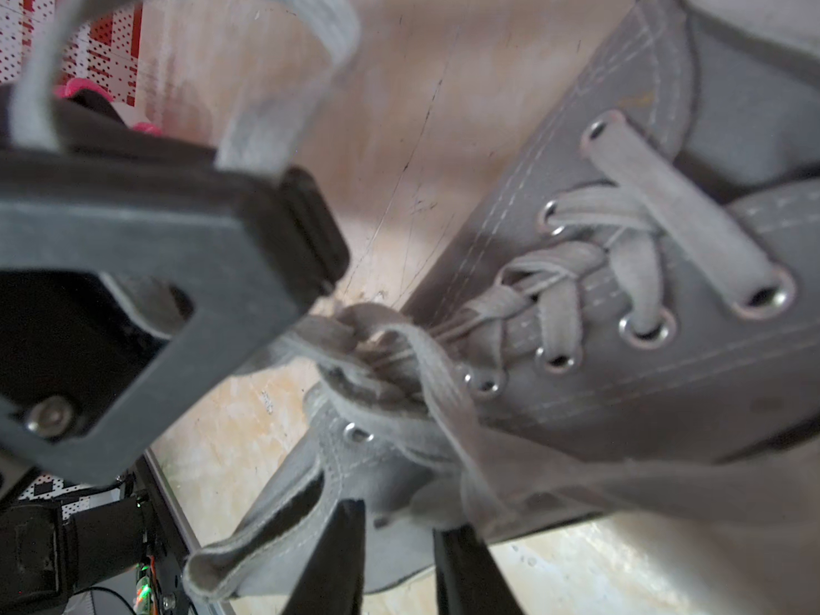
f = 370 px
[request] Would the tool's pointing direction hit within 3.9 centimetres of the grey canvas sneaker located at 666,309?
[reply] no
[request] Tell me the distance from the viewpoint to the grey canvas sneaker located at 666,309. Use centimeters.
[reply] Close to 7 centimetres.
